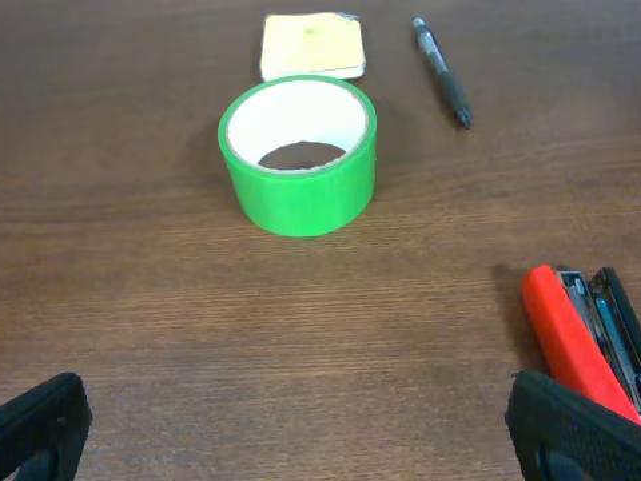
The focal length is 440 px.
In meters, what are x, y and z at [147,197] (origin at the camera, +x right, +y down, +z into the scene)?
(-0.117, -0.029, 0.288)

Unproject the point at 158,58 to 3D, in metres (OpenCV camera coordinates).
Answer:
(-0.147, -0.165, 0.386)

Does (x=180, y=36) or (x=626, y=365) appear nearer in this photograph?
(x=626, y=365)

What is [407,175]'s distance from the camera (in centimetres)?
28.0

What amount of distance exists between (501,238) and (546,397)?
177 mm

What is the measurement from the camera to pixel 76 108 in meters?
0.352

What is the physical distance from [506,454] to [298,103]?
22.1cm

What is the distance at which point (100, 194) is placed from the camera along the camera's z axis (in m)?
0.292

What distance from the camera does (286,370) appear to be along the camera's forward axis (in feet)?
0.700

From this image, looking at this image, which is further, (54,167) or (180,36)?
(180,36)

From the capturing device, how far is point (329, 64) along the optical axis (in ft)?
1.104

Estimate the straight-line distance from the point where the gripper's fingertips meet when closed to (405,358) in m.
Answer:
0.128

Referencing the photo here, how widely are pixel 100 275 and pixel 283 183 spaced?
0.128m

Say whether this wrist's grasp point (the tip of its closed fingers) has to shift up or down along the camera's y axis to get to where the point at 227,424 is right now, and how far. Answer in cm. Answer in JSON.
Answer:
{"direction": "down", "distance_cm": 5.2}

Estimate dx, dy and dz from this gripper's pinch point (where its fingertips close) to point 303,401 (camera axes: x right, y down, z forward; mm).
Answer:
(-4, 42, 109)

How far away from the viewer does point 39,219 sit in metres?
0.284

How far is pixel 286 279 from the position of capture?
243mm

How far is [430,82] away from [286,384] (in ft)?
0.814

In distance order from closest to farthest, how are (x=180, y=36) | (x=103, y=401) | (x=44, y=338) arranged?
(x=103, y=401) → (x=44, y=338) → (x=180, y=36)

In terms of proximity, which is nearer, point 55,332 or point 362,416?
point 362,416

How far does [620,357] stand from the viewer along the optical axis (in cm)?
18.9

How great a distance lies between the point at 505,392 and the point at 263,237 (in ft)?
0.498

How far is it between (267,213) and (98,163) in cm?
15.2

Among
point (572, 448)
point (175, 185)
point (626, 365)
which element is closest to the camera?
point (572, 448)

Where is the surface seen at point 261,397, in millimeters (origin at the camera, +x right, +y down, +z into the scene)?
(-29, 75, 207)

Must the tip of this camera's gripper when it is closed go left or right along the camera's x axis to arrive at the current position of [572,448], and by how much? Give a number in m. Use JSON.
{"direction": "right", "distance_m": 0.048}

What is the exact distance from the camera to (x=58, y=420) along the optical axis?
0.082 meters
